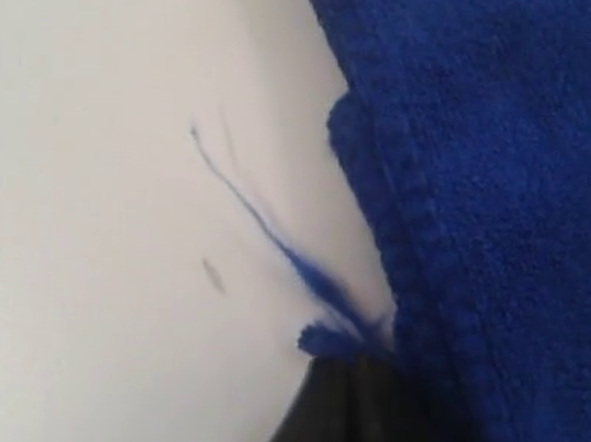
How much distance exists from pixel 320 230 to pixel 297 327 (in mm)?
18

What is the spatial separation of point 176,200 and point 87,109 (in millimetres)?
23

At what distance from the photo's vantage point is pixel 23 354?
0.426ft

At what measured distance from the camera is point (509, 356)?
0.123m

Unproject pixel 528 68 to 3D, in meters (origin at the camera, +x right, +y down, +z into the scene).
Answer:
(0.043, -0.028, 0.136)

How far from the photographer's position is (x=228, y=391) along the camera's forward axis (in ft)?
0.430

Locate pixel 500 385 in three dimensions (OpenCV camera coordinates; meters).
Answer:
(0.034, 0.027, 0.122)

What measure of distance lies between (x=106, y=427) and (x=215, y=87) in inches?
2.45

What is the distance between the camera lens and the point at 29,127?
0.134m

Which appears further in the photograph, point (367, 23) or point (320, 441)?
point (367, 23)

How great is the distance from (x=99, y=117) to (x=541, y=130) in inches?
3.13

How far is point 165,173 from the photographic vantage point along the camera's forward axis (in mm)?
135

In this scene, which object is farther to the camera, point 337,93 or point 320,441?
point 337,93

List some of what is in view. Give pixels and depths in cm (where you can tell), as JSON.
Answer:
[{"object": "loose blue thread", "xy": [267, 227]}, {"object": "towel", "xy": [585, 188], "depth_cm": 13.2}]

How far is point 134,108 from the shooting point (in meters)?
0.136

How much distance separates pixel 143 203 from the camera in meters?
0.134

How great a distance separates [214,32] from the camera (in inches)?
5.43
